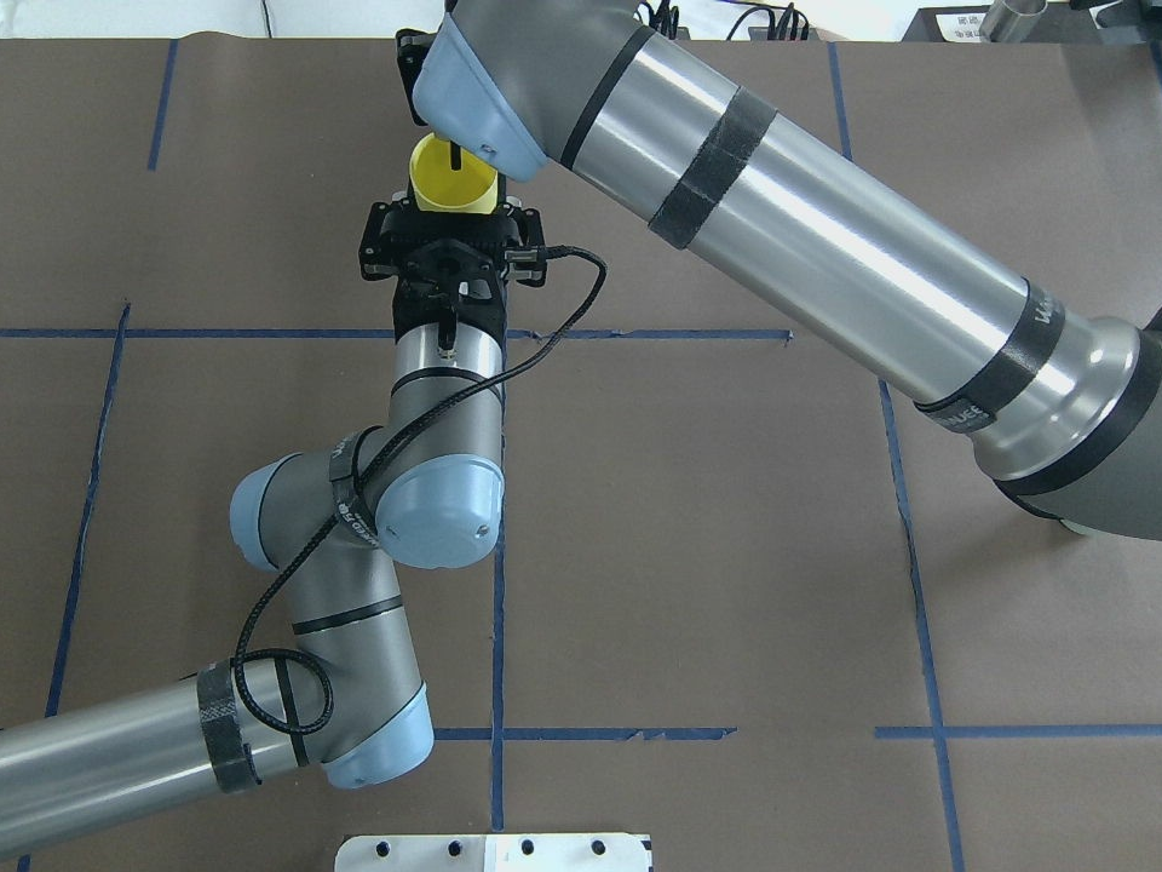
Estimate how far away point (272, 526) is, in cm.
56.1
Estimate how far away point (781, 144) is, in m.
0.387
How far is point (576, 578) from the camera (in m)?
0.806
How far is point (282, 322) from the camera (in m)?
0.898
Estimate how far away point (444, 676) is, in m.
0.776
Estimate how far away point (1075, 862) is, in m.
0.725
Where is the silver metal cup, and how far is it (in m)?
(1005, 21), 1.076 m
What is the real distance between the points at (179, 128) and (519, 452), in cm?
55.7
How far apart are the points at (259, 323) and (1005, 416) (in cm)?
71.9
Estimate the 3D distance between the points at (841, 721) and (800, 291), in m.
0.512
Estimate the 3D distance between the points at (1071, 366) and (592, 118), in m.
0.246
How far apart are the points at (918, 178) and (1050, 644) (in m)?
0.525
